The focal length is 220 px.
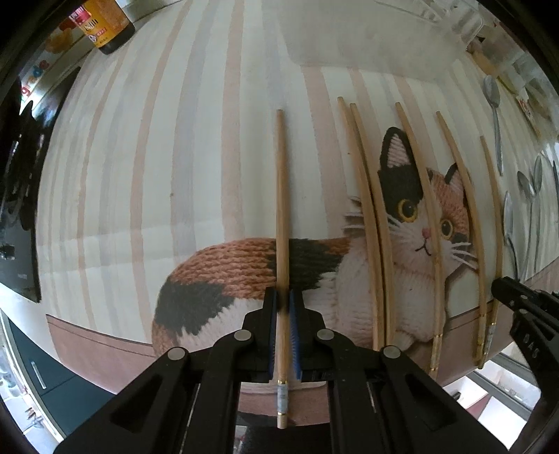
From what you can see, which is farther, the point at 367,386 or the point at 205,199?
the point at 205,199

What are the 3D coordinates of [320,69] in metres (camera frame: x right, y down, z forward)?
(0.032, -0.139, 0.134)

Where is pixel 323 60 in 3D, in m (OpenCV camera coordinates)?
(0.036, -0.152, 0.135)

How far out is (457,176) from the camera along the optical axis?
0.129 metres

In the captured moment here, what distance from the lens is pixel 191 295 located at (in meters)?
0.132

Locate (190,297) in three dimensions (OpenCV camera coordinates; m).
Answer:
(-0.062, 0.041, 0.132)

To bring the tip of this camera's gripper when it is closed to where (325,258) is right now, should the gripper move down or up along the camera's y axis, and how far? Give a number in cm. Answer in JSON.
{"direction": "up", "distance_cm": 2.1}

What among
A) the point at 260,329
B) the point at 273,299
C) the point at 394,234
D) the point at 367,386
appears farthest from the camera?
the point at 394,234

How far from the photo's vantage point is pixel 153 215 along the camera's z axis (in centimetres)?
13.4

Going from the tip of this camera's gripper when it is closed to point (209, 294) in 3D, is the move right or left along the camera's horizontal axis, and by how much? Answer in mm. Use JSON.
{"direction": "left", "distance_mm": 47}

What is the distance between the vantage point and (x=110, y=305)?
0.134 m

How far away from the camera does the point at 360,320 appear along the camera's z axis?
12.8cm

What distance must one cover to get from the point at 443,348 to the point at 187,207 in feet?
0.763

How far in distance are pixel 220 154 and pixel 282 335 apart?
0.126 m

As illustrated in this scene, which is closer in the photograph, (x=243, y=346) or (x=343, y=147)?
(x=243, y=346)

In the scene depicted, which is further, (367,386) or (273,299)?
(273,299)

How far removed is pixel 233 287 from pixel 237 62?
7.24 inches

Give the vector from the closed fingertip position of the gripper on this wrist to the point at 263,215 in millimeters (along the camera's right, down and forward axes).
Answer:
(-11, -48, 2)

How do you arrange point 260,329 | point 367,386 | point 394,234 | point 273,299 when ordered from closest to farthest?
point 367,386
point 260,329
point 273,299
point 394,234

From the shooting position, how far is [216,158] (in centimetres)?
13.4

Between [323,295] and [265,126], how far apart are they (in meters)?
0.120

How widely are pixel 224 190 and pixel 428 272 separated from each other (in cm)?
15.5

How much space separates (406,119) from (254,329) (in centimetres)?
17.9

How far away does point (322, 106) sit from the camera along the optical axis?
133mm

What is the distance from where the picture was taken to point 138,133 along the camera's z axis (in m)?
0.137

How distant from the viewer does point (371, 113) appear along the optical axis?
0.132m

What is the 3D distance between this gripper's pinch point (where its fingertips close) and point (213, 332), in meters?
0.056
